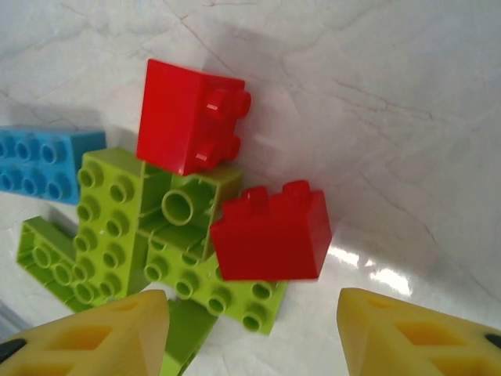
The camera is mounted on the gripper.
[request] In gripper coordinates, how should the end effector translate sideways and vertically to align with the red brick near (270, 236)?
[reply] right by 0.005 m / up by 0.020 m
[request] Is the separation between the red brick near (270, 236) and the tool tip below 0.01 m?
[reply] no
